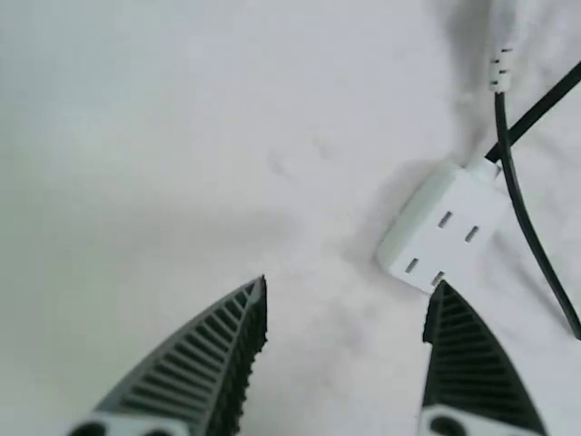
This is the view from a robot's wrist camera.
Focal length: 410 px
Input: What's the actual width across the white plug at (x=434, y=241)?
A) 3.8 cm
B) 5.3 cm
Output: A
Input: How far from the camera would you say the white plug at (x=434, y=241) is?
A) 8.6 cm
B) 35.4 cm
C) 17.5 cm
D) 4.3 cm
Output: C
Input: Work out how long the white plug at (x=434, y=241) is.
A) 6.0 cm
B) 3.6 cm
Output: A
